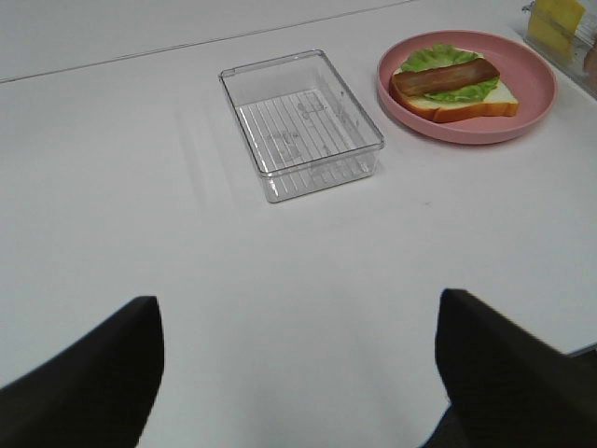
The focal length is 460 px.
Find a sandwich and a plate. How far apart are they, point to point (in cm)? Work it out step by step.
Sandwich: at (446, 83), depth ~ 55.0 cm
Plate: at (529, 78), depth ~ 57.7 cm
Offset across the image ~ 11.2 cm
Depth offset = 57.7 - 55.0 = 2.7 cm
Distance = sqrt(offset across the image**2 + depth offset**2) = sqrt(11.2**2 + 2.7**2) = 11.5 cm
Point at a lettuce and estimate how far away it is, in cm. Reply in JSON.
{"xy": [442, 55], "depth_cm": 59.6}
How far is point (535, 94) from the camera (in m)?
0.558
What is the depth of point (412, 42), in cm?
62.3
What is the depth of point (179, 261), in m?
0.432
